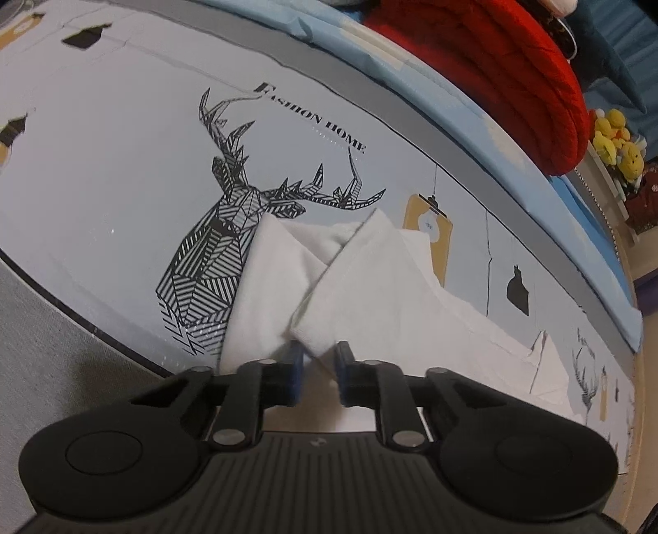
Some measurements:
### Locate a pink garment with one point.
can't see any pink garment

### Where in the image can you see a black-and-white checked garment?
not in view

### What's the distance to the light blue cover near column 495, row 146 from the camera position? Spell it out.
forty-three centimetres

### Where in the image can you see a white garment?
column 350, row 288

